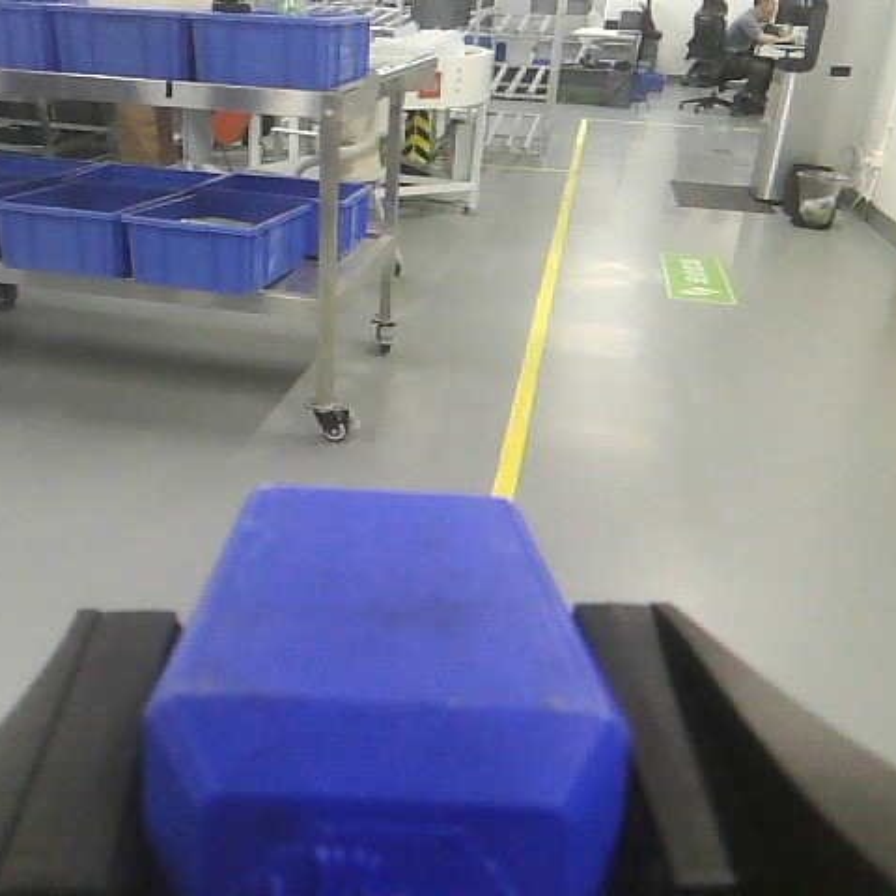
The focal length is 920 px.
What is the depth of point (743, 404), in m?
2.719
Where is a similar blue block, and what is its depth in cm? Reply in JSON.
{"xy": [215, 241], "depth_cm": 218.4}
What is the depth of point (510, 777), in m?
0.072
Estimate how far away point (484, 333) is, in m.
3.163
